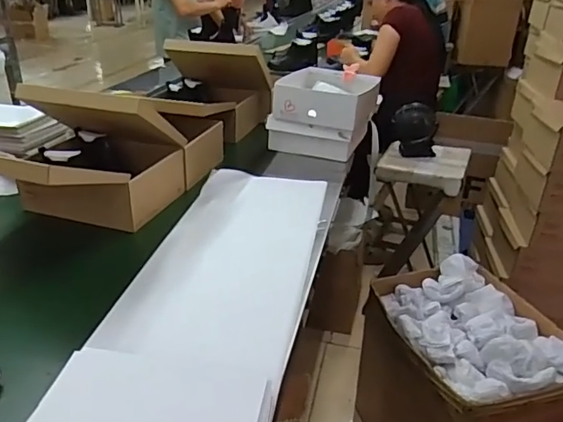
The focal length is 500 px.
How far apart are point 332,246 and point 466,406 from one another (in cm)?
80.3

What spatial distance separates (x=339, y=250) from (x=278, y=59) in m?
1.240

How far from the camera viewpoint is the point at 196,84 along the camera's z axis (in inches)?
69.85

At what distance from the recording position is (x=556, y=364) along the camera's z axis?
1.118 metres

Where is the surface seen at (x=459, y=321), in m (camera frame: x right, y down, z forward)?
(0.444, 0.278, 1.270)

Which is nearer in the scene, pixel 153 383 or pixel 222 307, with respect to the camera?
pixel 153 383

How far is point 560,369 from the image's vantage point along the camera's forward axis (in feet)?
3.649

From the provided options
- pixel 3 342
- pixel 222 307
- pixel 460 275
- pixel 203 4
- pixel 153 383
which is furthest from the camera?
pixel 203 4

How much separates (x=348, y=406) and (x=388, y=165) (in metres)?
0.797

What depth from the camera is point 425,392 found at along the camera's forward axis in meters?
1.175

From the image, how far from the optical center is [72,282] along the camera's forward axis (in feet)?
4.014

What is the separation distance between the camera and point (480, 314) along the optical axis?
4.156 feet

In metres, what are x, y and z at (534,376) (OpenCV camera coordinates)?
(0.524, 0.343, 1.056)

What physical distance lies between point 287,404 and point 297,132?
74.8cm

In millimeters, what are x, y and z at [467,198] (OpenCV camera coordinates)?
(947, -63, 2586)

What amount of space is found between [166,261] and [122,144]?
439 mm

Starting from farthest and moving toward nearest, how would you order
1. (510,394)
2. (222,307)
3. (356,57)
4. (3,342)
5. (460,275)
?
(356,57) > (460,275) > (3,342) > (510,394) > (222,307)

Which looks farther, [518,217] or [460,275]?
[518,217]

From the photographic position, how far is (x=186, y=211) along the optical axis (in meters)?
1.240

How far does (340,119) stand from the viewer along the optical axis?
1.413 metres

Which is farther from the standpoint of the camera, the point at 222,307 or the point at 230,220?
the point at 230,220

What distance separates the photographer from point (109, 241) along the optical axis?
3.973 ft

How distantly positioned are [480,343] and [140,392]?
803 mm
